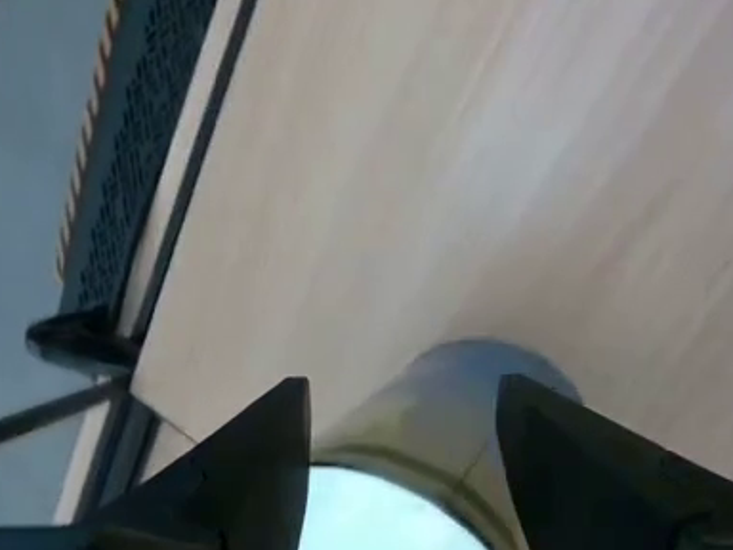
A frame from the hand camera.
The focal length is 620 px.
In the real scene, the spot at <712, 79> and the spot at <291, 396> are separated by 13.5 centimetres, point to point.
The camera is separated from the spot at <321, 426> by 21.4 centimetres.
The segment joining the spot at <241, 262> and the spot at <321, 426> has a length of 6.4 centimetres.
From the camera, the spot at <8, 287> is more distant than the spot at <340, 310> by 136.3 centimetres.
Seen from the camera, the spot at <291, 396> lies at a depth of 9.5 centimetres.
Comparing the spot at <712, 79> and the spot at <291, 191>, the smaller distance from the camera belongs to the spot at <712, 79>.
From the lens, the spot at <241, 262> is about 21.8 centimetres away.
